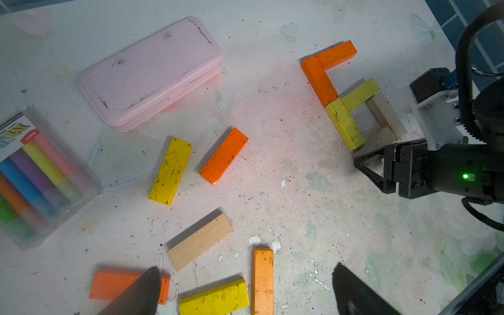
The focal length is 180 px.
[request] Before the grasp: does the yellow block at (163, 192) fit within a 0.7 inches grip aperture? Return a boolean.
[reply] False
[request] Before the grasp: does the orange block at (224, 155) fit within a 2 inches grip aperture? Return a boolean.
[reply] True
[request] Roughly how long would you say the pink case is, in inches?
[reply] 7.6
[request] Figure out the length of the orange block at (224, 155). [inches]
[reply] 3.4
